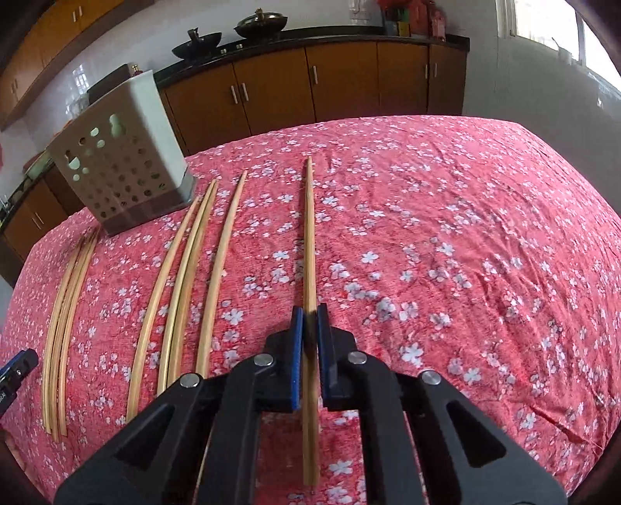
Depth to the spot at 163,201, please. approx. 203 mm
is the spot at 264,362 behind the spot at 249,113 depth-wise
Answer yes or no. no
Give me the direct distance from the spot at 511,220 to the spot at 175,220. approx. 309 mm
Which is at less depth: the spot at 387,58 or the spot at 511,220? the spot at 511,220
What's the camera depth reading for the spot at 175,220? approx. 204 mm
